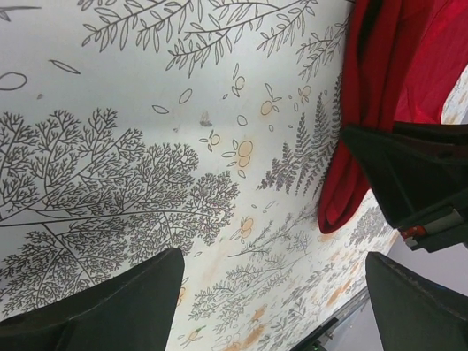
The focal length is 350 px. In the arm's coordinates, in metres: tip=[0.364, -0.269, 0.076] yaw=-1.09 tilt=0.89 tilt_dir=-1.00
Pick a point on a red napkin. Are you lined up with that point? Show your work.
Red napkin: at (376, 74)
Going straight down, the gripper lands at: (188, 200)
Offset right in the image ~ 0.130 m
Offset up in the image ~ 0.028 m
Image right, in the arm's axes = (cos(yaw), sin(yaw)) = (cos(-1.09), sin(-1.09)) = (0.462, -0.887)
Image up, in the arm's axes = (-sin(yaw), cos(yaw)) = (0.887, 0.462)
Move = offset right * image right + offset up * image up = 0.130 * (0.462, -0.887) + 0.028 * (0.887, 0.462) = (0.085, -0.102) m
Goal = tip + move = (0.364, -0.269) + (0.085, -0.102) = (0.449, -0.371) m
Distance to move = sqrt(0.085**2 + (-0.102)**2) = 0.133 m
Lined up (within 0.02 m)? 0.133 >= 0.02, so no
